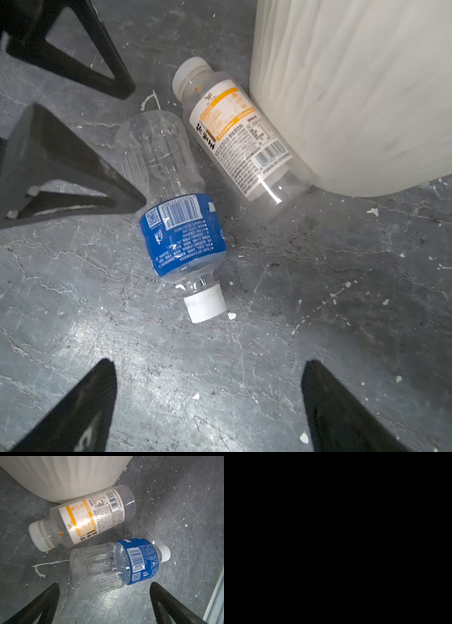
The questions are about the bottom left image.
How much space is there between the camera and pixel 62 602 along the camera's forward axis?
5.91 inches

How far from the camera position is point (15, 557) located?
0.438 ft

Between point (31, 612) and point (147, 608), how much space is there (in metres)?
0.204

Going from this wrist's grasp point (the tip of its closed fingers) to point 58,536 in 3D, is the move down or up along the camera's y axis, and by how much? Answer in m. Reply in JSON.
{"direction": "up", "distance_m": 0.051}

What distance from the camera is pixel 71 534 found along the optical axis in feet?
0.370

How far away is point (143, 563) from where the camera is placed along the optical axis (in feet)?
0.428

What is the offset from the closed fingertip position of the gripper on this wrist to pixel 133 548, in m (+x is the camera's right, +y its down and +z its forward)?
(0.037, -0.036, 0.041)

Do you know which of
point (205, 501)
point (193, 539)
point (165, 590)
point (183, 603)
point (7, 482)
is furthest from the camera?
point (205, 501)

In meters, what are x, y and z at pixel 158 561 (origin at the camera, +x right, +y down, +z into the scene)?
(0.065, 0.028, 0.140)

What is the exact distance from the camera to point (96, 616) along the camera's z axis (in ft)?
0.545

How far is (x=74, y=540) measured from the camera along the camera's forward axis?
11.7 cm

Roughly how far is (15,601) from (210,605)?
1.332 ft

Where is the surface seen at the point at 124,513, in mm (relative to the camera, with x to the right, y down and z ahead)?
(18, -37, 142)

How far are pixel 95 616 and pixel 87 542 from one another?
0.397 ft

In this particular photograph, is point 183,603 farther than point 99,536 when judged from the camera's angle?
Yes

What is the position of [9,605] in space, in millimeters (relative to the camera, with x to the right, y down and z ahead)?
(-147, 88, 128)

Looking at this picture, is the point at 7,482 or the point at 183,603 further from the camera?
the point at 183,603

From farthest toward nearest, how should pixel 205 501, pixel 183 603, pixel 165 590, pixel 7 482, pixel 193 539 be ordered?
pixel 205 501, pixel 193 539, pixel 183 603, pixel 7 482, pixel 165 590

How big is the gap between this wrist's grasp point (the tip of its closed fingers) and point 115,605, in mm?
106

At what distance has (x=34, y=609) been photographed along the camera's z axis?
62mm

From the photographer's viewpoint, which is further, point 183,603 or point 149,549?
point 183,603

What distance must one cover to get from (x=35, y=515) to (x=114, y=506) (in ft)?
0.430

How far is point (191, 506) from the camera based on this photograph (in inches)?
10.64

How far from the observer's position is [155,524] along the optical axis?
8.86 inches

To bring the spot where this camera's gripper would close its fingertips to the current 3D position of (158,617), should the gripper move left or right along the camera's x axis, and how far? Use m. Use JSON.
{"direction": "right", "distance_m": 0.048}

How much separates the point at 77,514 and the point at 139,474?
19.3 centimetres

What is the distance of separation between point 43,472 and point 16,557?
0.417 feet
